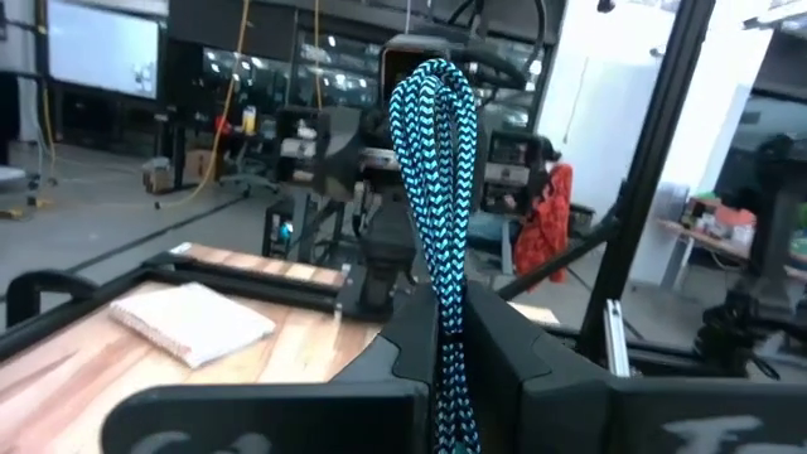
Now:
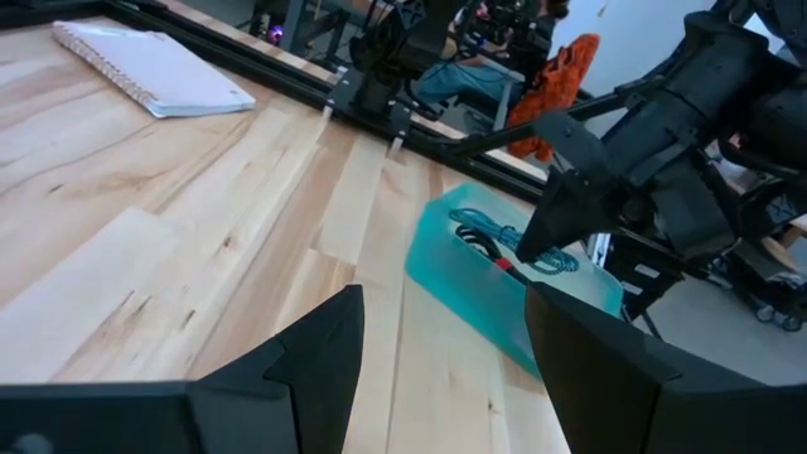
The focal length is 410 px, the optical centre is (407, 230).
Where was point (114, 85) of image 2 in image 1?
[157, 346]
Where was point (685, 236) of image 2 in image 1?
moved
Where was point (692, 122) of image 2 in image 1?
moved
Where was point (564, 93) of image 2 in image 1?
[558, 220]
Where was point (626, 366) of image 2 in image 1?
on the gripper
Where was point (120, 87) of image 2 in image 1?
[163, 347]
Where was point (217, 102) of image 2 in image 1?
[242, 337]
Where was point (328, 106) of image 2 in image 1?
[337, 310]
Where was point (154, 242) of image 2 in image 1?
out of view
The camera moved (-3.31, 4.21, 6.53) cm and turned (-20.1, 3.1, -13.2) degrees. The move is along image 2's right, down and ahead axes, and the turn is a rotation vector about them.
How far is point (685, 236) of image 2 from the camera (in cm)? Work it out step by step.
Match in image 1: it moved, so can't triangulate
Depth by eye ≈ 26.7 cm
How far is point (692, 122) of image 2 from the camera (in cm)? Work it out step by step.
Match in image 1: it moved, so can't triangulate
Depth by eye ≈ 27.0 cm
